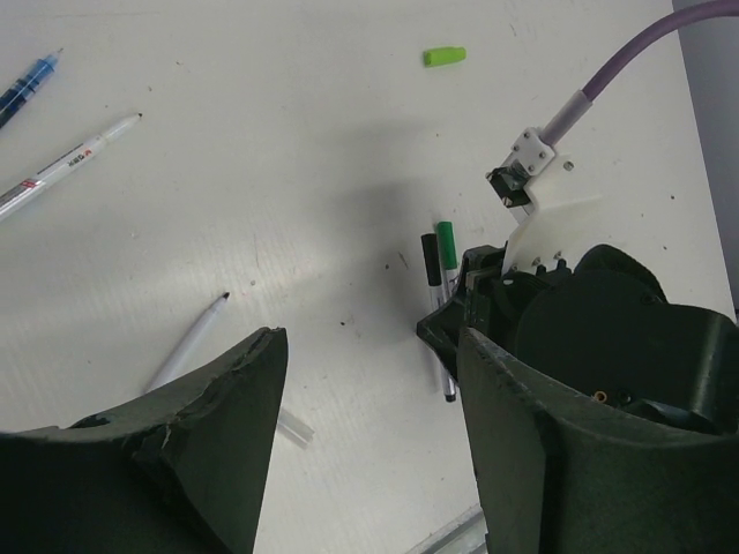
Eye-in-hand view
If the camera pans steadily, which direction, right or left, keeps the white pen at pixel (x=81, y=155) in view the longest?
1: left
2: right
1
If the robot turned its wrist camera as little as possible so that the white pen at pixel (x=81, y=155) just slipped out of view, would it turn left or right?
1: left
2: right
2
